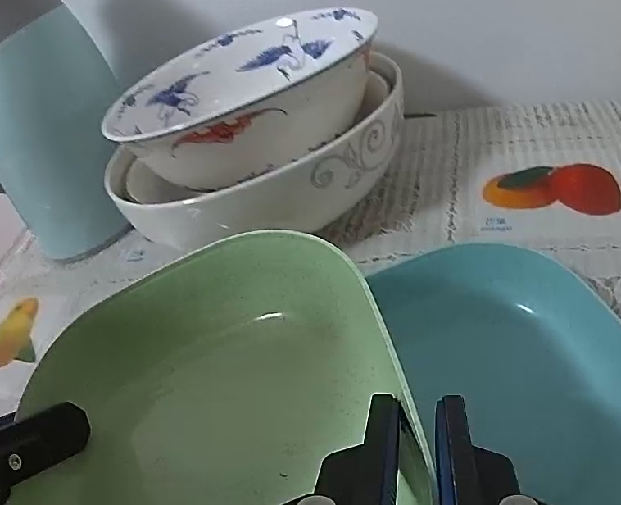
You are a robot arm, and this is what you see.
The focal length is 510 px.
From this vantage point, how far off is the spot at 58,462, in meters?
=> 0.149
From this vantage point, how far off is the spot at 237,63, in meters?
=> 0.368
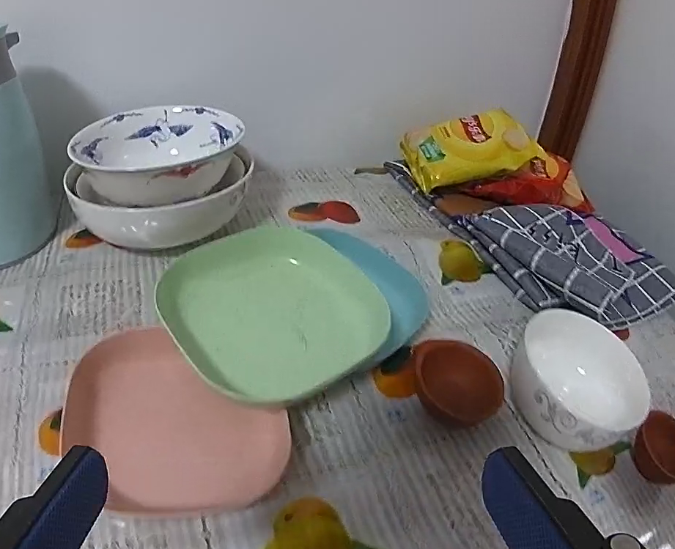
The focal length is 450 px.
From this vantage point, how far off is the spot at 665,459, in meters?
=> 0.294
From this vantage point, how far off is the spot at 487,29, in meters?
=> 0.599
